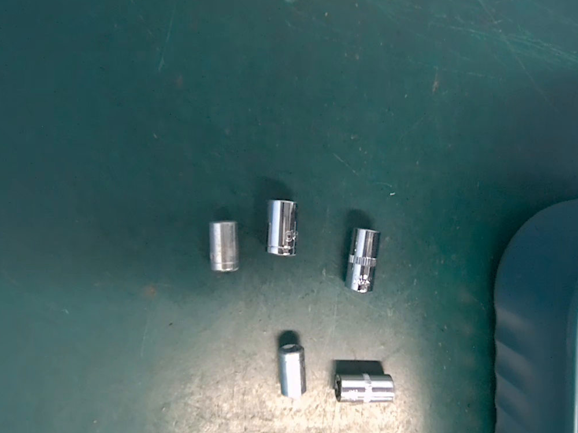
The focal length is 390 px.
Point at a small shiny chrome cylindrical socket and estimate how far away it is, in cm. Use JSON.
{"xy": [282, 209], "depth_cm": 15.4}
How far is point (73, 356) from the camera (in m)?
0.15
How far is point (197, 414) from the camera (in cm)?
16.6
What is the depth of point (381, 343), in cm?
18.0
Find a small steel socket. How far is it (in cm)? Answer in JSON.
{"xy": [221, 231], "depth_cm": 15.2}
